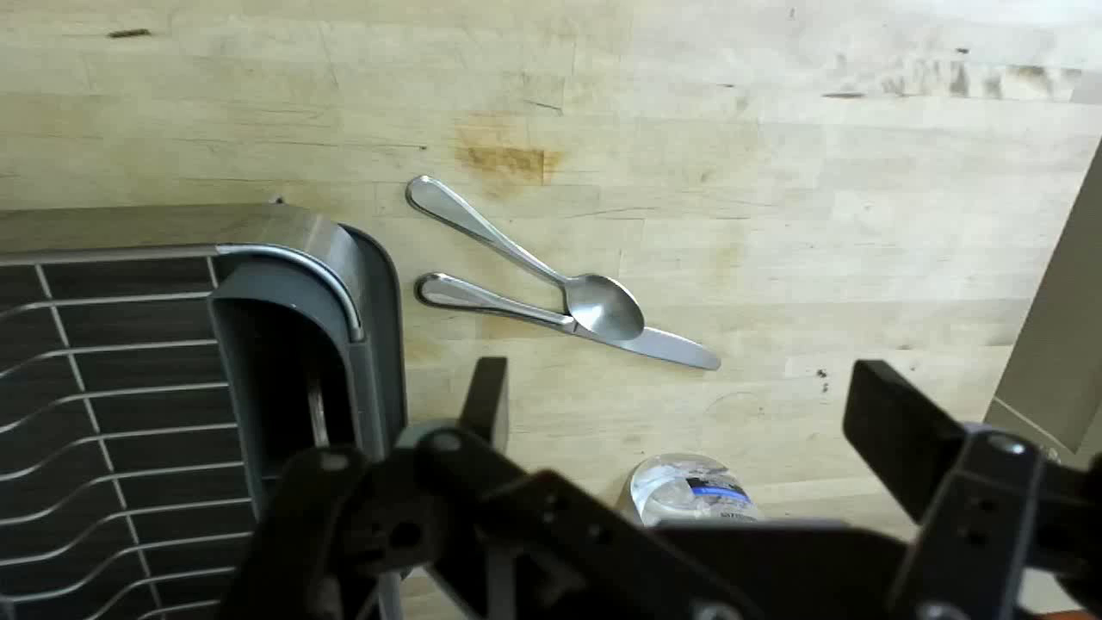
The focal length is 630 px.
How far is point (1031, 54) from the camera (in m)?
0.448
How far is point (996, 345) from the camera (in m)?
0.567
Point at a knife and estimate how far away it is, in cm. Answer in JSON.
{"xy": [445, 291], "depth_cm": 44.2}
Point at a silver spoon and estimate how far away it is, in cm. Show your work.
Position in the image: (603, 306)
Edge pixels: (406, 188), (642, 330)
Apparent span = √((642 - 406)² + (330 - 188)²) = 275 px
True span ≈ 20.2 cm
Depth = focal length · true span / apparent span = 630 · 20.2 / 275 = 46.3 cm
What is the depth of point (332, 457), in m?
0.106
